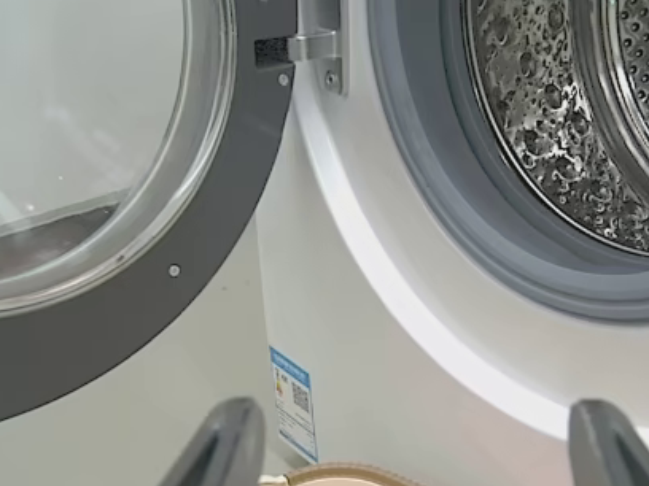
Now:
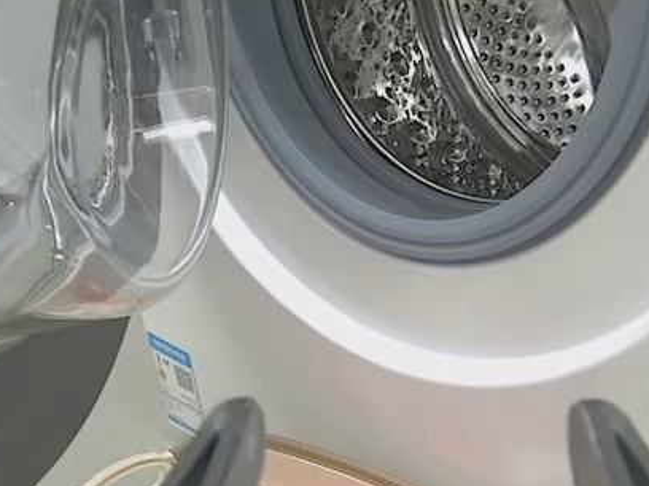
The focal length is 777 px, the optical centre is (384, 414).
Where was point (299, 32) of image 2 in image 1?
[462, 58]
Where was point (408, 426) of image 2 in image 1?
[534, 484]
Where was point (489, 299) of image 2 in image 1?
[644, 364]
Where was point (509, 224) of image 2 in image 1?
out of view
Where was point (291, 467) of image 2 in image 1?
out of view
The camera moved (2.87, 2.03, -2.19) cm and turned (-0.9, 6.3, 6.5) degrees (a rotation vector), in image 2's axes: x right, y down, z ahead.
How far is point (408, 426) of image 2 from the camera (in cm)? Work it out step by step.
Match in image 1: (534, 484)
Lens distortion: small
With the camera's turn undone = (534, 484) rotated by (0.9, -6.3, -6.5) degrees = (453, 458)
Shift in x = 453 - 408 = 45 px
Pixels from centre = 453 - 384 = 69 px
Depth = (focal length * move right - pixels from centre * move ahead) / shift = (777 * 2.87 - 69 * (-2.19)) / 45 = (2229.99 - (-151.11)) / 45 = 2381.1 / 45 = 52.9 cm
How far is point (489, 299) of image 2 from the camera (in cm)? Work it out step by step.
Match in image 1: (644, 364)
Lens distortion: small
With the camera's turn undone = (644, 364) rotated by (0.9, -6.3, -6.5) degrees = (545, 330)
Shift in x = 545 - 489 = 56 px
Pixels from centre = 545 - 384 = 161 px
Depth = (focal length * move right - pixels from centre * move ahead) / shift = (777 * 2.87 - 161 * (-2.19)) / 56 = (2229.99 - (-352.59)) / 56 = 2582.58 / 56 = 46.1 cm
